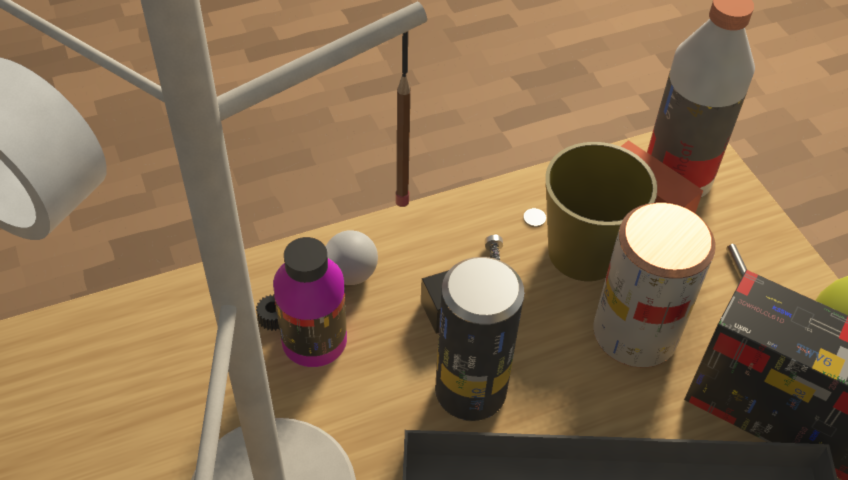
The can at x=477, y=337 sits 65.3 cm from the camera.
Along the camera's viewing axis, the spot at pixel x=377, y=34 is 43.2 cm out.
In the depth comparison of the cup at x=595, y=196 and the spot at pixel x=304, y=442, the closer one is the spot at pixel x=304, y=442.
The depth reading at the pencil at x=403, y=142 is 49.3 cm.
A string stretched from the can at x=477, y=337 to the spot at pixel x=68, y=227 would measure 130.6 cm.
